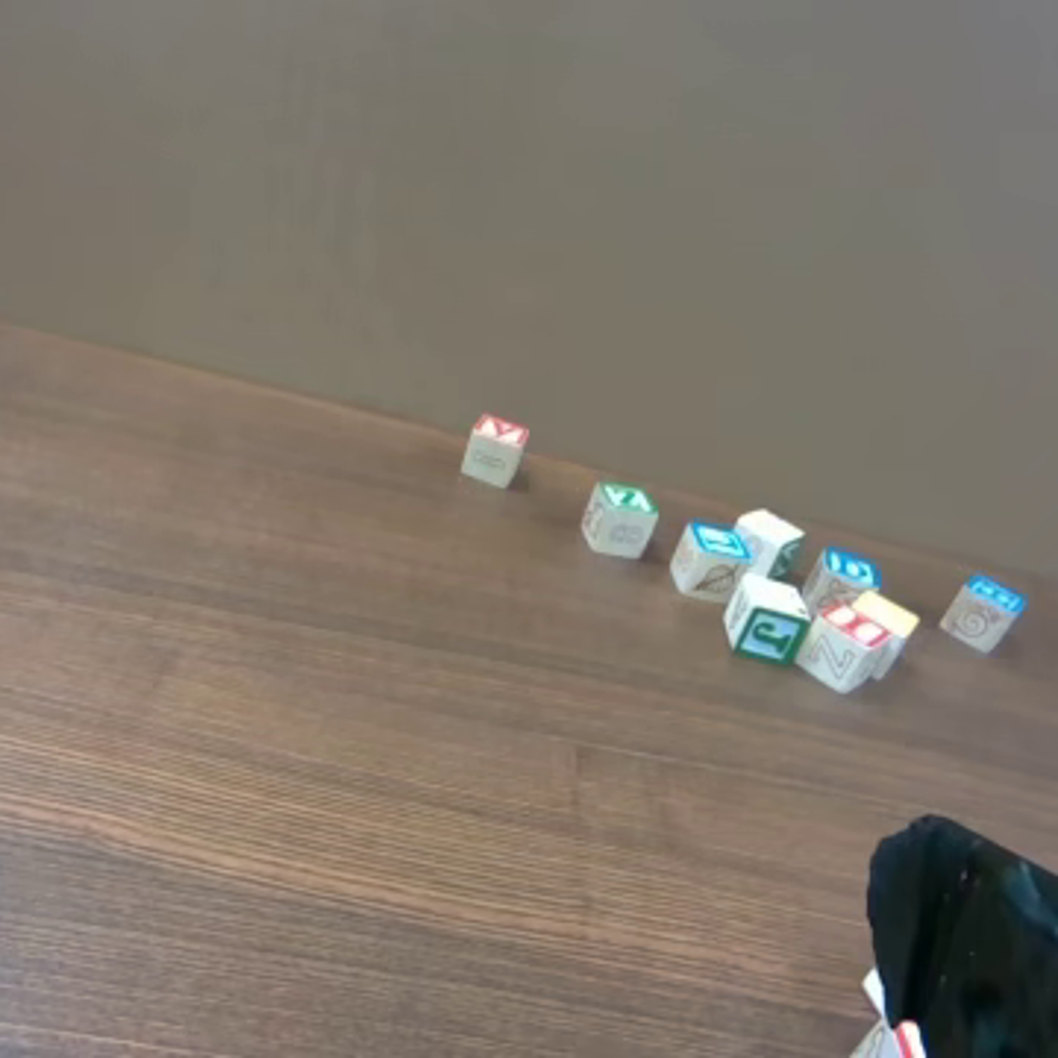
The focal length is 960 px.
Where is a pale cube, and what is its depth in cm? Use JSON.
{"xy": [621, 512], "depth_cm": 52.6}
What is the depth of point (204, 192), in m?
0.563
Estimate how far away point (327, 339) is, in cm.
60.4
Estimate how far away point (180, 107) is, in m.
0.539
